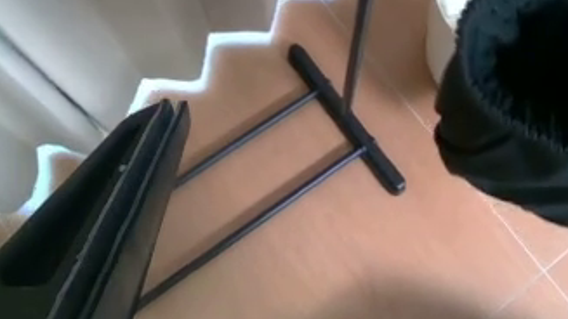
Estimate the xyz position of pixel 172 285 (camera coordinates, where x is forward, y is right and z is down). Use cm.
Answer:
(112.9, -21.2, 24.3)

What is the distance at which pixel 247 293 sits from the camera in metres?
1.121

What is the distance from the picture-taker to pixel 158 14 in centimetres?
99.3

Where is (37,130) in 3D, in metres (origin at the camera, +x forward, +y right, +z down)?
(1.086, -0.449, -0.054)

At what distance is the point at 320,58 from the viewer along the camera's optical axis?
1.265 meters

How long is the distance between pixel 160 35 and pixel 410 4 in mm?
589

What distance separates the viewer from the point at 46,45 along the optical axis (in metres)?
0.875

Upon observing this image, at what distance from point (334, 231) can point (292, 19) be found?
49.9cm

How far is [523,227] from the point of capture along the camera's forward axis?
1117 millimetres

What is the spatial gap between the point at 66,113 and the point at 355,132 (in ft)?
1.803

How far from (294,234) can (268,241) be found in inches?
2.11

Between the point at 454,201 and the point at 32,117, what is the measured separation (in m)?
0.811

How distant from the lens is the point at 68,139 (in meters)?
1.127

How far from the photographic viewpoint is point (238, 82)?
1.258m

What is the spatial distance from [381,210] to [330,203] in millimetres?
105

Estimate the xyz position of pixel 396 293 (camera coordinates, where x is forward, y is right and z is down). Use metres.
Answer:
(1.100, 0.222, 0.265)

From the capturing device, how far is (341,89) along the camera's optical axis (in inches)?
48.77

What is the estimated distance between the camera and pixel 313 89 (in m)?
1.229
